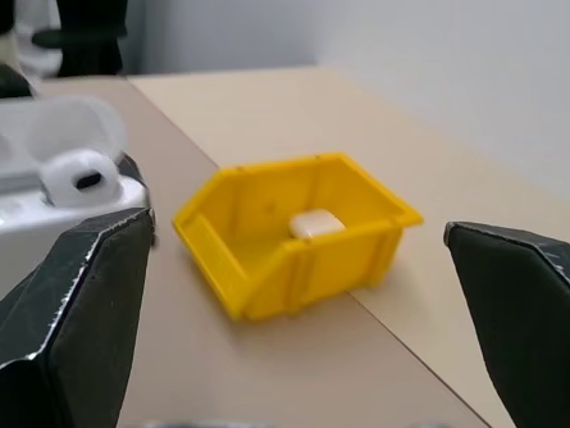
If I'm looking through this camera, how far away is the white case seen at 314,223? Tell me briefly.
Around 45.1 cm.
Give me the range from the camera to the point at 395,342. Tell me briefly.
Depth: 39.0 cm.
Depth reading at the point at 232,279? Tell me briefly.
It's roughly 36.3 cm from the lens.
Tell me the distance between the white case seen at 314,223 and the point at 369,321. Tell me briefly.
Around 9.8 cm.
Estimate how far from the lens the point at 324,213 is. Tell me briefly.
I'd say 47.2 cm.
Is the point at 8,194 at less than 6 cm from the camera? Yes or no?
no
